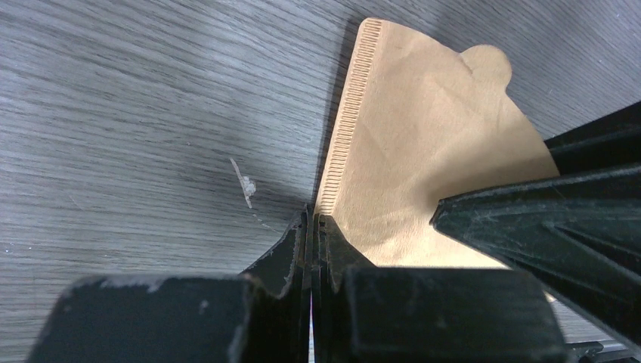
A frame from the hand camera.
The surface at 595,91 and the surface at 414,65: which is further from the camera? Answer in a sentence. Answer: It's the surface at 595,91.
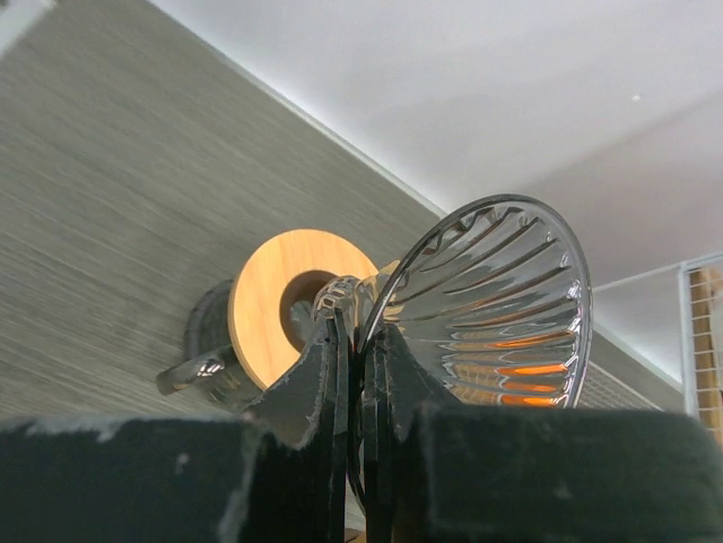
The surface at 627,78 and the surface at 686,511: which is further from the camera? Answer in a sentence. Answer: It's the surface at 627,78.
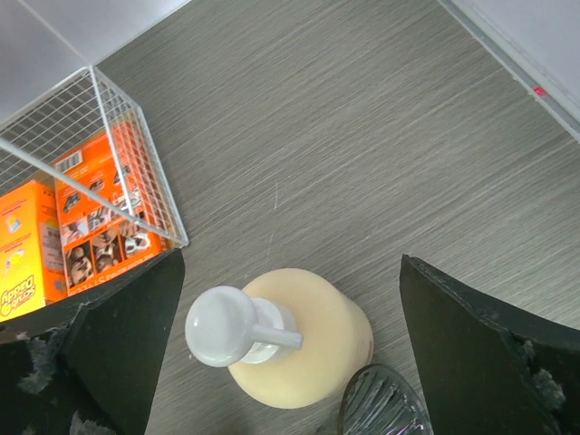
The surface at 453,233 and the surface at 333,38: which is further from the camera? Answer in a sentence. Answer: It's the surface at 333,38.
